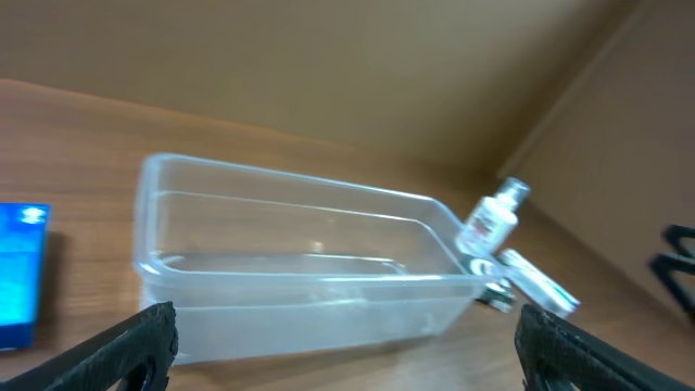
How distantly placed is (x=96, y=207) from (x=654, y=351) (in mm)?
789

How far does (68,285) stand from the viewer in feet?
0.839

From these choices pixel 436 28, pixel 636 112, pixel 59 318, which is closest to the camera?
pixel 59 318

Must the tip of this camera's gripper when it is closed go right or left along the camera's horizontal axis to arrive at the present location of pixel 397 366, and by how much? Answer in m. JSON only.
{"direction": "right", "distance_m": 0.046}

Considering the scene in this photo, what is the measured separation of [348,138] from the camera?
74.9 cm

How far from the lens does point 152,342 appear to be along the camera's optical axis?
0.084m

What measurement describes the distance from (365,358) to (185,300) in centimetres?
17.5

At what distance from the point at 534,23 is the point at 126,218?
87.0 cm

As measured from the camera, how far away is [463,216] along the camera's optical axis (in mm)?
686

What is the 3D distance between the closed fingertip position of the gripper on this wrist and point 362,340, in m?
0.244

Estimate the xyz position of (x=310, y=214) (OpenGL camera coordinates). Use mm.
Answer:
(-40, -19, -364)

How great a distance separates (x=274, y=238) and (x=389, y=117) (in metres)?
0.480

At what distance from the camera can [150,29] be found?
47.3 cm

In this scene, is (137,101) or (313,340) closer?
(313,340)

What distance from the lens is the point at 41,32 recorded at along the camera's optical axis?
0.426 metres

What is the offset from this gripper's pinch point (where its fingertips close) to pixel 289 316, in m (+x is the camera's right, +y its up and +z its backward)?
(-0.041, -0.052, -0.157)

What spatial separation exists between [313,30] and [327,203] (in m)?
0.349

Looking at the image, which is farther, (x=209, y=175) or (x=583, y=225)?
(x=583, y=225)

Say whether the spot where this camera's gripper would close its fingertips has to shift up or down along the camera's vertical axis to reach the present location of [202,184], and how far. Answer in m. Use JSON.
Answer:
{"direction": "up", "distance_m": 0.044}

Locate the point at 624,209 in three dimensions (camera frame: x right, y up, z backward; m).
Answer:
(0.655, -0.030, -0.826)

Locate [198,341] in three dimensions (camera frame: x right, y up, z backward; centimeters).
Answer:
(-10.0, -9.7, -23.4)

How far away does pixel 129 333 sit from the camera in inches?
2.98

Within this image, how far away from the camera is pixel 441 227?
1.314 feet

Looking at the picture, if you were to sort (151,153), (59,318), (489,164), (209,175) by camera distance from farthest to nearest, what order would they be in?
1. (489,164)
2. (151,153)
3. (209,175)
4. (59,318)

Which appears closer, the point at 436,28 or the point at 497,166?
the point at 436,28

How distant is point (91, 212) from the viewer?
0.320 metres

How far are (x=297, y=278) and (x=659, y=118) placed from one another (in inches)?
37.62
